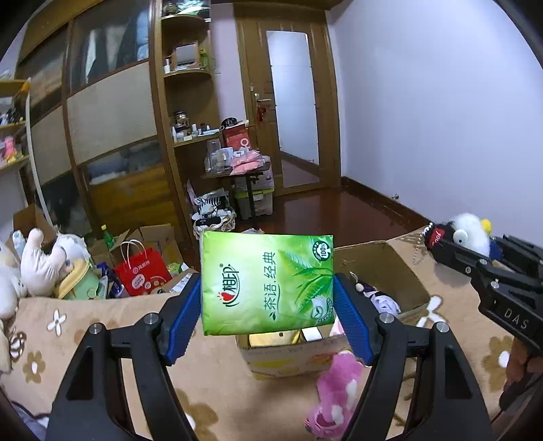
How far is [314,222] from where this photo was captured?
5.120ft

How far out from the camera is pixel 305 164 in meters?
2.02

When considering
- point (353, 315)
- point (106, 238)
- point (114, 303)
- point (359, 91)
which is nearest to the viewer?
point (353, 315)

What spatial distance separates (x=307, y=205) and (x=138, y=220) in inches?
54.18

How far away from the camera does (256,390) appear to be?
221 millimetres

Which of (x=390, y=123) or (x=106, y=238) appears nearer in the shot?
(x=106, y=238)

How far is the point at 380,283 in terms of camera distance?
33.7cm

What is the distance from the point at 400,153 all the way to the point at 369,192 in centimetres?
54.4

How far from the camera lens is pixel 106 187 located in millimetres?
1084

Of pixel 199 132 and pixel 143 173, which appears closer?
pixel 143 173

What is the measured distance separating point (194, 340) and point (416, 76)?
1.71m

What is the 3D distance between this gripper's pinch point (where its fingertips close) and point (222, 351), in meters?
0.24

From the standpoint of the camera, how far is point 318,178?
2096 millimetres

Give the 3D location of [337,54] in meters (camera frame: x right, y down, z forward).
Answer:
(0.687, -1.674, 1.520)

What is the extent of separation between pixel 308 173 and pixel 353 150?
527mm

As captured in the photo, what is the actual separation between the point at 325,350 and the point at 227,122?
1.65 metres

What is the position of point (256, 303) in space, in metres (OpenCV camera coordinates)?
(-0.006, 0.039, 0.094)

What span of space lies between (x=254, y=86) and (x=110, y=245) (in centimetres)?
161.7

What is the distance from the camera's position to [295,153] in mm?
1950

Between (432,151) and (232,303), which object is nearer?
(232,303)

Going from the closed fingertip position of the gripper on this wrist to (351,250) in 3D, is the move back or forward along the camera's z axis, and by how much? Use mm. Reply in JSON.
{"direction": "forward", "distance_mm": 183}

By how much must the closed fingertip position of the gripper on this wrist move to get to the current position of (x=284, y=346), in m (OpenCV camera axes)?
(0.016, 0.091, 0.055)

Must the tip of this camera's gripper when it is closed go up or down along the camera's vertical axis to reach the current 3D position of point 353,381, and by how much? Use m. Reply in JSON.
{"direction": "down", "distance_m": 0.143}

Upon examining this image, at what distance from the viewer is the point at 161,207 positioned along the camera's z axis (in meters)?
1.24

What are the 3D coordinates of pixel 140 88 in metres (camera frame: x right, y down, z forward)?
(-0.728, -0.759, 0.844)

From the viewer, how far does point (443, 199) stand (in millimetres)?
1004

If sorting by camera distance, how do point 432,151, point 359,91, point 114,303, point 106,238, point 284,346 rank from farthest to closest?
point 359,91 > point 432,151 > point 106,238 > point 114,303 > point 284,346
